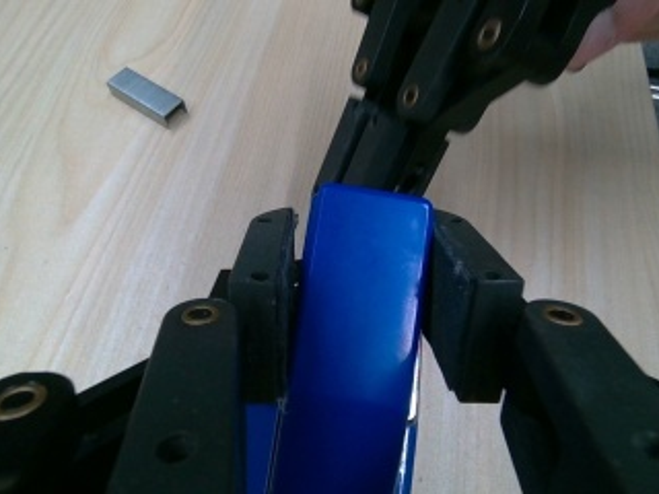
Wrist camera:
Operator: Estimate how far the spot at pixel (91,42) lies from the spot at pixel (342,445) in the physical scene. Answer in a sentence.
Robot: The segment joining the spot at pixel (342,445) and the spot at pixel (91,42) has a length of 23.5 centimeters.
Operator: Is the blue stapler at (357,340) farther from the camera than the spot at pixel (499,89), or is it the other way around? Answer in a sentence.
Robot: Given the blue stapler at (357,340) and the spot at pixel (499,89), the farther one from the lens is the spot at pixel (499,89).
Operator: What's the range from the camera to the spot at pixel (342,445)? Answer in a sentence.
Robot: Relative to the camera, the spot at pixel (342,445) sits at a depth of 7.2 centimeters.
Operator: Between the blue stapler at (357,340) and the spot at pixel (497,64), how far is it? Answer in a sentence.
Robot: In the real scene, the spot at pixel (497,64) and the blue stapler at (357,340) are separated by 6.1 centimeters, point to point.
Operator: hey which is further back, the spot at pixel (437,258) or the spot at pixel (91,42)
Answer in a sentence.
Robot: For the spot at pixel (437,258) versus the spot at pixel (91,42), the deeper object is the spot at pixel (91,42).
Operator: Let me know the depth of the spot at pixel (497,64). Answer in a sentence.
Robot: From the lens, the spot at pixel (497,64) is about 8.9 centimeters away.
